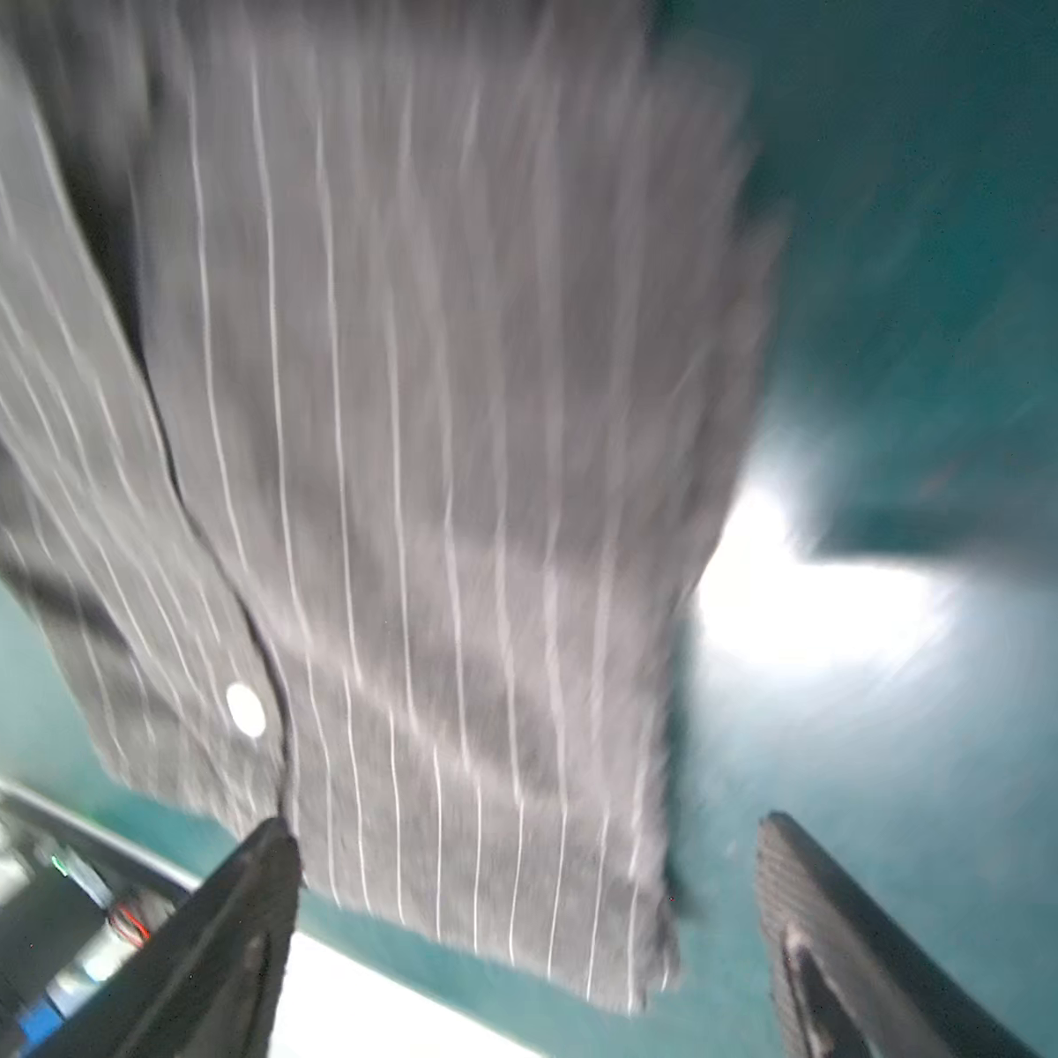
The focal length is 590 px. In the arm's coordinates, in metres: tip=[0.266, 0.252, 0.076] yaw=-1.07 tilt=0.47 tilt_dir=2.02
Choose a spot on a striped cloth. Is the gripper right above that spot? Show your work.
Striped cloth: at (428, 459)
Going straight down, the gripper lands at: (616, 638)
Offset right in the image ≈ -0.042 m
Offset up in the image ≈ 0.040 m
Image right, in the arm's axes = (cos(yaw), sin(yaw)) = (cos(-1.07), sin(-1.07)) = (0.480, -0.877)
Image up, in the arm's axes = (-sin(yaw), cos(yaw)) = (0.877, 0.480)
Move = offset right * image right + offset up * image up = -0.042 * (0.480, -0.877) + 0.040 * (0.877, 0.480) = (0.015, 0.056) m
New position = tip + move = (0.266, 0.252) + (0.015, 0.056) = (0.281, 0.308) m
Distance to move = sqrt(0.015^2 + 0.056^2) = 0.058 m
Lined up (within 0.02 m)? 0.058 >= 0.02, so no
